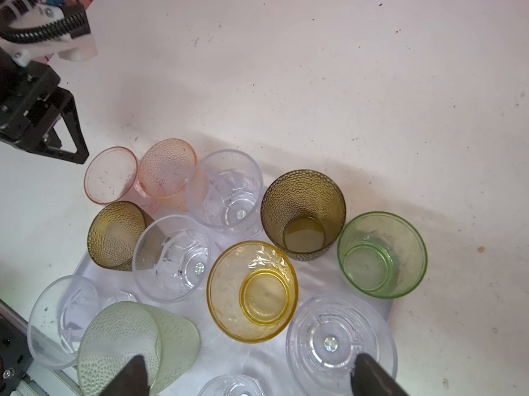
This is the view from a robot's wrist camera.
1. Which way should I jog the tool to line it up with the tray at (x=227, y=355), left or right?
Left, no doubt.
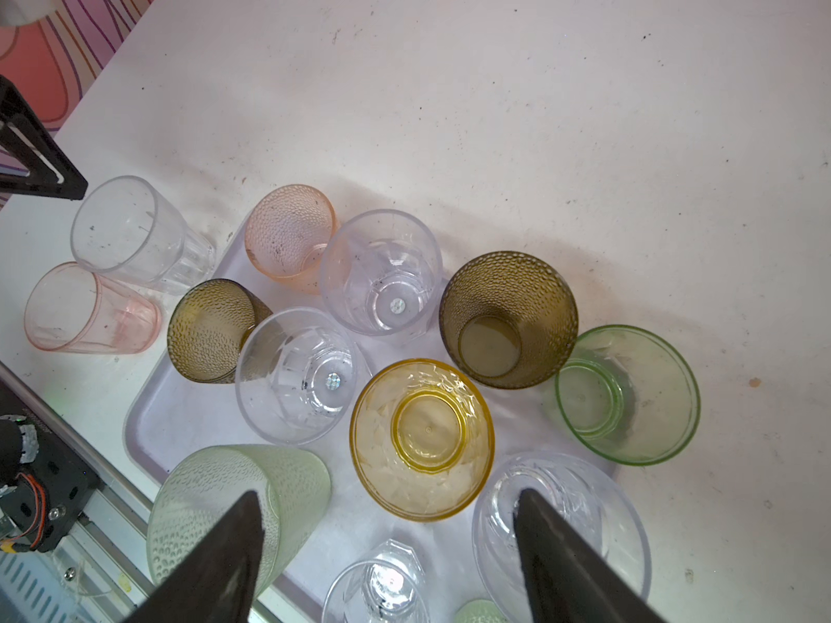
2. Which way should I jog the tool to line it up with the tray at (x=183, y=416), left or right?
Left, no doubt.
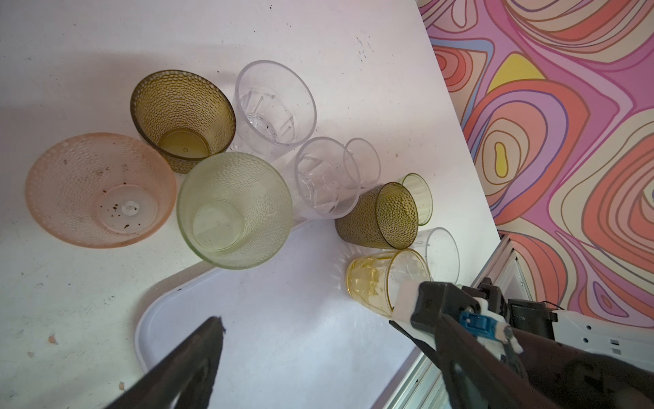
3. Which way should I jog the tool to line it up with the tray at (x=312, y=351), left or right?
Left, no doubt.
